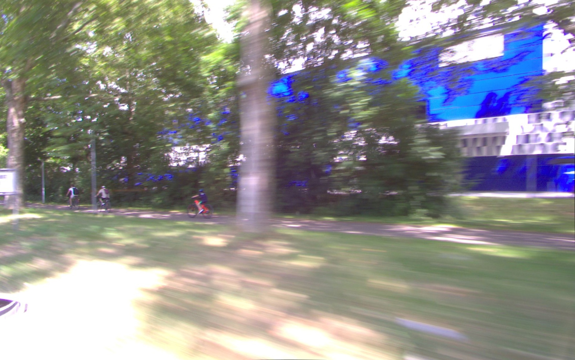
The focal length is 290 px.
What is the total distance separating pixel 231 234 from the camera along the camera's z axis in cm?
648

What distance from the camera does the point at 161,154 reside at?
2049cm

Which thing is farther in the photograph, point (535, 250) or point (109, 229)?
point (109, 229)

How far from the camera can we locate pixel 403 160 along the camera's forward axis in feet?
50.5

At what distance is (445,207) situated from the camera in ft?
55.1

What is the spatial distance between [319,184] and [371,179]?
111 inches

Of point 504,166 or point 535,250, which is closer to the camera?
point 535,250

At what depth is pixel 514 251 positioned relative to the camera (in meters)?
6.38

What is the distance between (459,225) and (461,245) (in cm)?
559

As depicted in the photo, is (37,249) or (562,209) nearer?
(37,249)

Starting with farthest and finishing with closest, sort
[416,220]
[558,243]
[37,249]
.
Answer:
[416,220]
[558,243]
[37,249]

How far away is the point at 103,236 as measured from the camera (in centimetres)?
713

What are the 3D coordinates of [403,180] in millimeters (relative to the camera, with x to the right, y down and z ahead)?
(6108, -233, 15479)

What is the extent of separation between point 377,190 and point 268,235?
877cm

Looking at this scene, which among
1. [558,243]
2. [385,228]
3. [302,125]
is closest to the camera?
[558,243]

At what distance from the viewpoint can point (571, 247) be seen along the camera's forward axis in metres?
7.55

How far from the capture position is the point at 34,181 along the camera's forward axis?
123ft

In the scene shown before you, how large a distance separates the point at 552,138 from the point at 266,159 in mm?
27216

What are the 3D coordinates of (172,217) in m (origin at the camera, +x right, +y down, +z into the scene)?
(-6.32, 1.70, 16.08)

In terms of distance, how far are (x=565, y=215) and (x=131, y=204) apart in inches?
1231

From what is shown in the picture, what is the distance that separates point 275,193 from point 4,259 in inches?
495

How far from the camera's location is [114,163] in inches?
1137

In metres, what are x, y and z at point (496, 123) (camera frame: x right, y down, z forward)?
(16.24, -4.61, 22.91)
